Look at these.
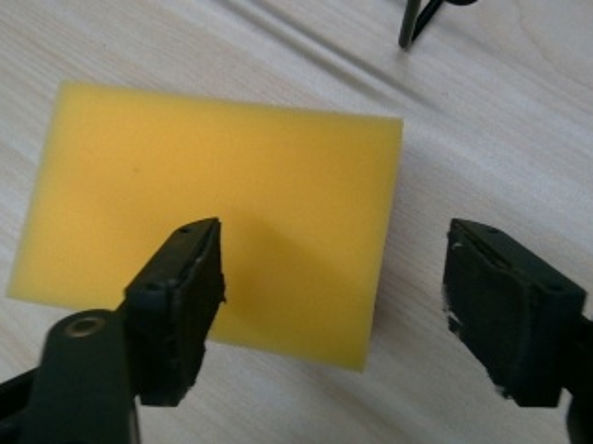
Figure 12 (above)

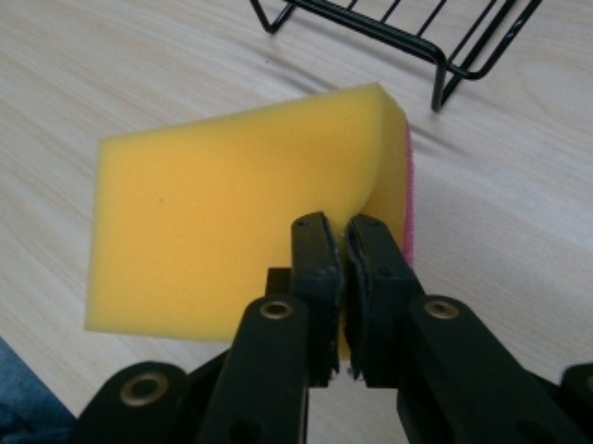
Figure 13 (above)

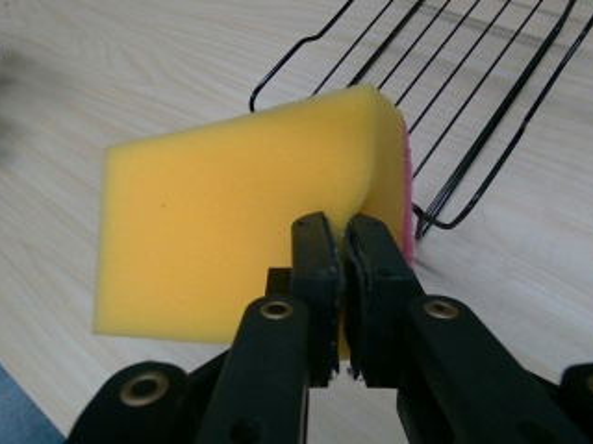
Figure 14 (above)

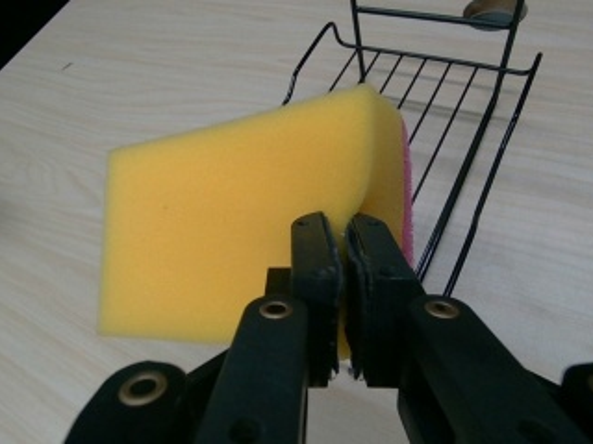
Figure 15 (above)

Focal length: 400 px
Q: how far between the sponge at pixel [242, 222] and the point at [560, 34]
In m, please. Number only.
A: 0.322
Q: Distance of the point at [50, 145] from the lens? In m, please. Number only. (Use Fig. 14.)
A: 0.358
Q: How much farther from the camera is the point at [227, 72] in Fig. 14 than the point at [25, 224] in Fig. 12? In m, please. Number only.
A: 0.198
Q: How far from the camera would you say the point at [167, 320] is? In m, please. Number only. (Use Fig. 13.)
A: 0.136
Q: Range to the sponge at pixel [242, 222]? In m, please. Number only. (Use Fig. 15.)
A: 0.131
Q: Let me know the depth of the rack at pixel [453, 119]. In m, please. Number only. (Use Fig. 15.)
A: 0.296
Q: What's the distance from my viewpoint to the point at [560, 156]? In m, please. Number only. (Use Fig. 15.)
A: 0.260
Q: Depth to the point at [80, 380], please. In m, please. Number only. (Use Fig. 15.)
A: 0.271
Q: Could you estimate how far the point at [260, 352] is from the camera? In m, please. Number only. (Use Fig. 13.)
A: 0.061
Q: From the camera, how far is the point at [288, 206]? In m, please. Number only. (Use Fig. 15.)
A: 0.123
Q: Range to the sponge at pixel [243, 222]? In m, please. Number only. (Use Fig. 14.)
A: 0.128
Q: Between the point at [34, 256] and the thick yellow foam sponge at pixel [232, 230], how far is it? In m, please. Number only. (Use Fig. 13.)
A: 0.167
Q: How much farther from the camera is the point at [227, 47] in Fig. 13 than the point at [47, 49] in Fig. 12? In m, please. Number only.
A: 0.068
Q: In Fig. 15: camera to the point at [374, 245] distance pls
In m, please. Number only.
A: 0.087
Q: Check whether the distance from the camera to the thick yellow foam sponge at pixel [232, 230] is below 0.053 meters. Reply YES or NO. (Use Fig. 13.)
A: NO
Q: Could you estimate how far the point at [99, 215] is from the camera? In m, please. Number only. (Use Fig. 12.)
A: 0.139
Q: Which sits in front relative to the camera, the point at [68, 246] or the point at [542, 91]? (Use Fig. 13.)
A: point at [542, 91]
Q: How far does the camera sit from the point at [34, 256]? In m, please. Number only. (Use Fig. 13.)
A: 0.231
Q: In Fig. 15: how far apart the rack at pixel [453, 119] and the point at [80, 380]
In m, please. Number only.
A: 0.320
